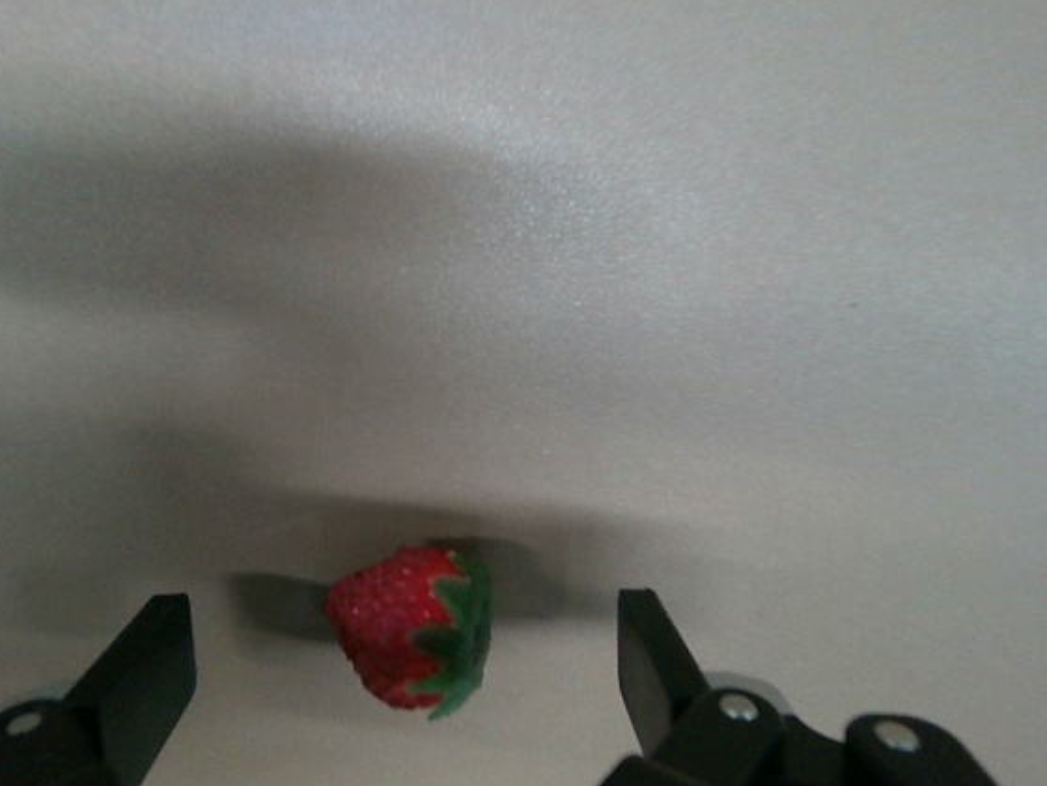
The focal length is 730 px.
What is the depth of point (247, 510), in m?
0.15
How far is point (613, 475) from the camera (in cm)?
16.3
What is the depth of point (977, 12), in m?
0.15
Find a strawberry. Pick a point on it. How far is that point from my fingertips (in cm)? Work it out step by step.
Where the fingertips would meet: at (406, 607), depth: about 16.4 cm
Strawberry: at (409, 617), depth: about 14.1 cm
Ahead = object depth - fingertip depth = 14.1 - 16.4 = -2.3 cm
Right of the fingertips: about 0.2 cm
Down from the fingertips: about -0.6 cm
Straight-line distance = sqrt(ahead^2 + right^2 + down^2) = sqrt((-2.3)^2 + 0.2^2 + (-0.6)^2) = 2.4 cm
